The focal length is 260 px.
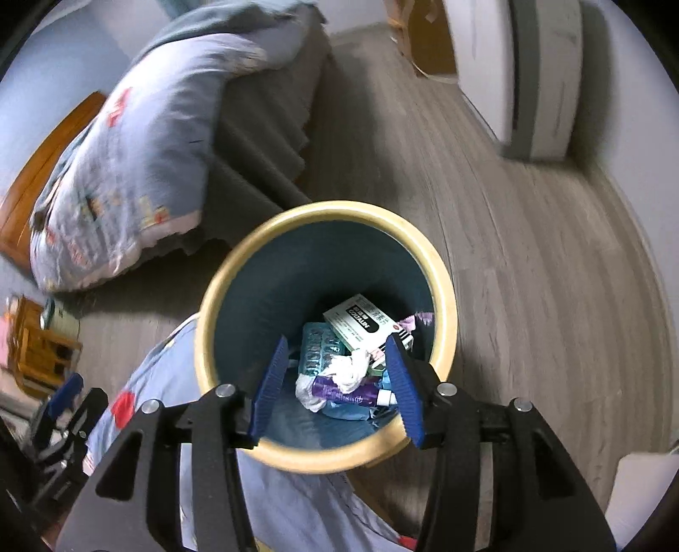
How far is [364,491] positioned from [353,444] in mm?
297

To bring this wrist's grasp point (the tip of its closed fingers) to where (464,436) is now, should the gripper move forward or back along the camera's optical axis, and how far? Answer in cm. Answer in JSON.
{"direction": "back", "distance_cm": 7.5}

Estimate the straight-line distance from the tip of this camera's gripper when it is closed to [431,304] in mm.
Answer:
111

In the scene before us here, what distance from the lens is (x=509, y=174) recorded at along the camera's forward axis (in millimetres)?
514

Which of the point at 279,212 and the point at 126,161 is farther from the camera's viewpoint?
the point at 279,212

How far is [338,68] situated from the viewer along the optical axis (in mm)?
1193

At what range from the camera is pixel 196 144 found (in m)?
0.230

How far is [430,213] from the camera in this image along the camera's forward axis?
54.2 cm

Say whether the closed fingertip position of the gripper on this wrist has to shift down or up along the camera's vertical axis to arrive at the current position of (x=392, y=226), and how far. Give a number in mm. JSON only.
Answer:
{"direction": "up", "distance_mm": 84}

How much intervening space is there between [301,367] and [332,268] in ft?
0.519

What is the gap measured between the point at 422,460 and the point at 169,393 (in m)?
0.396

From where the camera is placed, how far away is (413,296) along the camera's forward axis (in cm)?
29.8

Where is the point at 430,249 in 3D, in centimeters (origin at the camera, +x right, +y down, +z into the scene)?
(7.9, -2.4, 21.0)

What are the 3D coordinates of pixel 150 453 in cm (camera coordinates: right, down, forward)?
(-4.9, 4.6, 4.4)

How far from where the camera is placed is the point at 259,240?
0.290m

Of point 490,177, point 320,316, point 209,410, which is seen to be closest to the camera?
point 209,410

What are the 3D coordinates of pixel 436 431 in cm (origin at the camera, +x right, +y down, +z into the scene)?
(2.9, 4.5, 6.3)

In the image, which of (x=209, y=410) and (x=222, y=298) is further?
(x=222, y=298)

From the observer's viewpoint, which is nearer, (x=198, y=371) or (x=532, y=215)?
(x=198, y=371)

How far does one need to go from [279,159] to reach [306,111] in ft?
1.084

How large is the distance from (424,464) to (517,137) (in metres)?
0.739

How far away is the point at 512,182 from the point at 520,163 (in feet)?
0.296

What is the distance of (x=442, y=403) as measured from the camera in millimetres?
71

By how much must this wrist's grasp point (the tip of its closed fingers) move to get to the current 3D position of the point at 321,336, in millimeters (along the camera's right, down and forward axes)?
(-23, 54, 272)

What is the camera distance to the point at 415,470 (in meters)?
0.332

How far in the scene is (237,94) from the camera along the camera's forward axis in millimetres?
334

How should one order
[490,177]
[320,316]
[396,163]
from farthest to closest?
[396,163], [490,177], [320,316]
